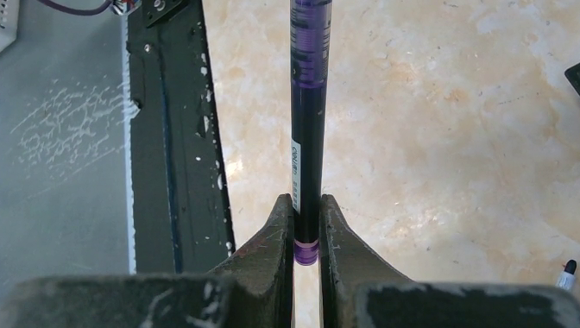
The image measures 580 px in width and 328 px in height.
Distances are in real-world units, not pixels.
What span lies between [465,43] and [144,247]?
1.115 feet

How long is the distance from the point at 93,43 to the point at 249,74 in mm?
295

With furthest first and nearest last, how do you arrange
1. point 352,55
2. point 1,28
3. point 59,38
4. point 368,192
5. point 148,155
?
1. point 1,28
2. point 59,38
3. point 148,155
4. point 352,55
5. point 368,192

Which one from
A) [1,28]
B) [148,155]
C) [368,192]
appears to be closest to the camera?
[368,192]

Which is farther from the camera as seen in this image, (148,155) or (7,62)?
(7,62)

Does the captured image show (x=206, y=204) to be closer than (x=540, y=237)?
No

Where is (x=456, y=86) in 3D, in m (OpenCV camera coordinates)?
(0.116, -0.054, 0.250)

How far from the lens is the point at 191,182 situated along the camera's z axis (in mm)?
369

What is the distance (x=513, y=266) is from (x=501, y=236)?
1.8 cm

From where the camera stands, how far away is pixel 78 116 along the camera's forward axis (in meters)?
0.504

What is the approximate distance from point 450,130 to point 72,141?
0.460 meters

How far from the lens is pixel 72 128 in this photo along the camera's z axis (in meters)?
0.506

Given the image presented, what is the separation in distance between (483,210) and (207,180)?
0.239 m

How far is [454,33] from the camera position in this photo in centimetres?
25.7

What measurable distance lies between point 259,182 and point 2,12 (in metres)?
0.639

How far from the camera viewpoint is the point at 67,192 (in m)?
0.480

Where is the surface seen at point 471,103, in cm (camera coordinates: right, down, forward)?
(12.3, -4.1, 24.1)

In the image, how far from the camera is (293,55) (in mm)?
92

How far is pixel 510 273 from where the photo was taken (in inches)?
8.28

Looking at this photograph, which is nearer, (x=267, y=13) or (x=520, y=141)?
(x=520, y=141)

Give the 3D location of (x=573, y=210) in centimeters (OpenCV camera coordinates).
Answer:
(16.1, 2.6, 19.9)

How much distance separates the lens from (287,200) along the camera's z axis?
0.136 m

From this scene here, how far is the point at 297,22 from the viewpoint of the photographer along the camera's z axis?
8.6 cm
